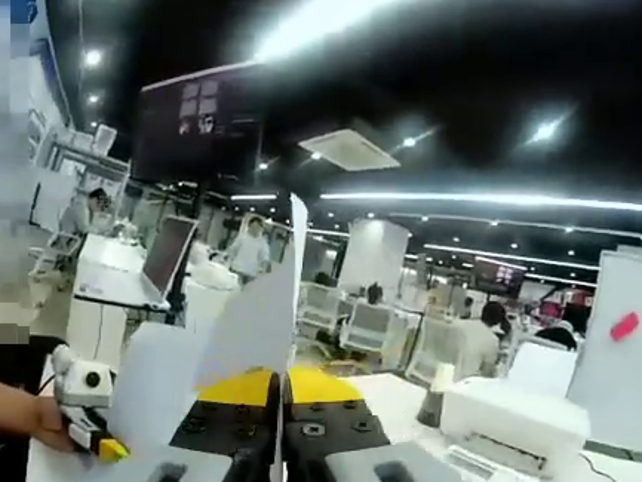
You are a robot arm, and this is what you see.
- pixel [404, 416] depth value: 79 centimeters
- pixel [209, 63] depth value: 254 centimeters
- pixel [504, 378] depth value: 83 centimeters
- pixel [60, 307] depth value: 207 centimeters
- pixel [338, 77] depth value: 261 centimeters
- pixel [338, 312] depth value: 376 centimeters
